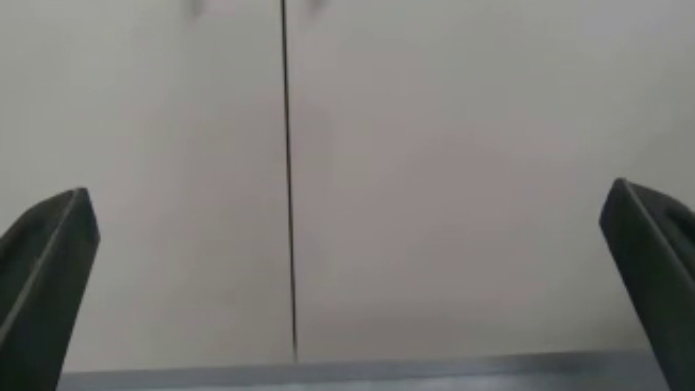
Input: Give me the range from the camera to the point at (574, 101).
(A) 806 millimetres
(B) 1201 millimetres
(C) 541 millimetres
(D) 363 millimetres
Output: C
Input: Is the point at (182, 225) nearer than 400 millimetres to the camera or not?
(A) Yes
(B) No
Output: B
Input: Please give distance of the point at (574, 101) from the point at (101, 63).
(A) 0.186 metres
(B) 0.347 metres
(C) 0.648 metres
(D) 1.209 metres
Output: B
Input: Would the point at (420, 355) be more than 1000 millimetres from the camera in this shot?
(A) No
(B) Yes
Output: A
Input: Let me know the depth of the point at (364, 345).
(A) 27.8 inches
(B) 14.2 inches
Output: A
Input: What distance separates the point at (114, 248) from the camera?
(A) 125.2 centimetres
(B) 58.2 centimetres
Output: B
